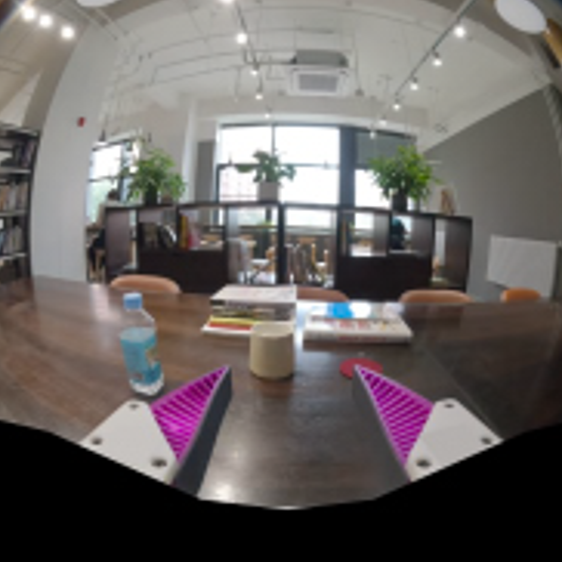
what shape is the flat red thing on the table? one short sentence It looks round, like a flat disc.
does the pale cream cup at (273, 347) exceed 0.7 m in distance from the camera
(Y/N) N
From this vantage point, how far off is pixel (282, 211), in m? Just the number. 1.74
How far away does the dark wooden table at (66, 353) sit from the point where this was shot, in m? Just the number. 0.46
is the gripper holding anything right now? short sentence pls No, there's nothing between the gripper's fingers.
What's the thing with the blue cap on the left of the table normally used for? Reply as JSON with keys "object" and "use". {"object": "plastic bottle", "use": "holding water or another drink"}
